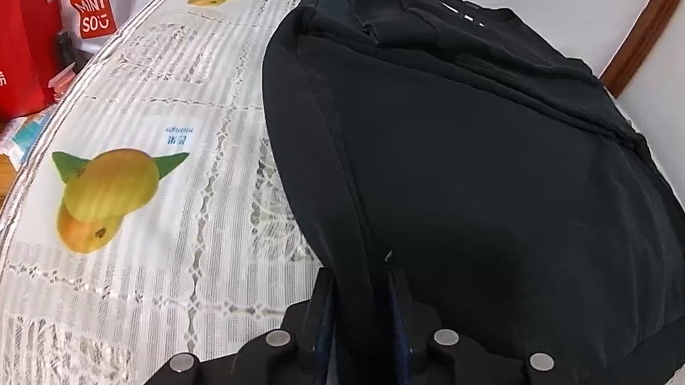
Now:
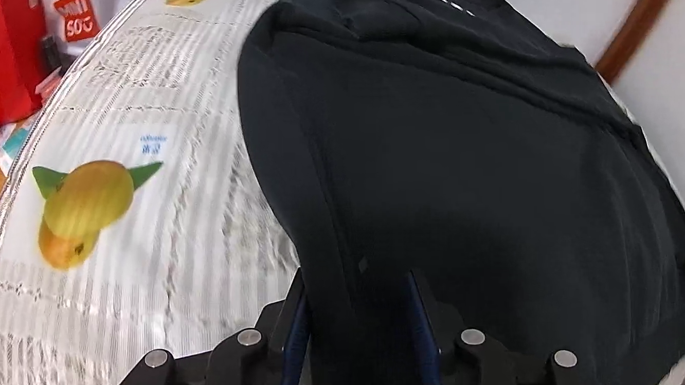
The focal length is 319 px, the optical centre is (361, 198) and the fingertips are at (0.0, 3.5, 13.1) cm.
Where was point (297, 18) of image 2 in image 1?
[319, 22]
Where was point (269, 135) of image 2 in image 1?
[294, 132]
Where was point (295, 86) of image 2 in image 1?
[320, 86]
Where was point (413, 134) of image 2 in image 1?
[430, 135]
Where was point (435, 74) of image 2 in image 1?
[450, 80]
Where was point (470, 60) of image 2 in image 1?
[481, 69]
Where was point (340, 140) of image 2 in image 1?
[363, 138]
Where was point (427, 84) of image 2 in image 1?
[442, 88]
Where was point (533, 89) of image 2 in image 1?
[540, 98]
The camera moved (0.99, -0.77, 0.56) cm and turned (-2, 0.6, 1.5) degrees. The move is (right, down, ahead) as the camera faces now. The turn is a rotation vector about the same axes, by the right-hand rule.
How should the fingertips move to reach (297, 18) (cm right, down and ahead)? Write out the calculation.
In image 1: (319, 22)
Lens distortion: too large to triangulate
Depth ≈ 20.1 cm
Right of the camera ≈ -4.7 cm
Down from the camera ≈ -13.1 cm
Offset = (right, down, depth) - fingertips = (-4.7, -13.1, 20.1) - (0.0, 3.5, 13.1) = (-4.7, -16.6, 7.0) cm
Between the fingers? no
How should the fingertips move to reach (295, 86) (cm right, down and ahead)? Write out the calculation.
In image 1: (320, 86)
Lens distortion: too large to triangulate
Depth ≈ 17.4 cm
Right of the camera ≈ -3.9 cm
Down from the camera ≈ -6.5 cm
Offset = (right, down, depth) - fingertips = (-3.9, -6.5, 17.4) - (0.0, 3.5, 13.1) = (-3.9, -10.0, 4.3) cm
Between the fingers? no
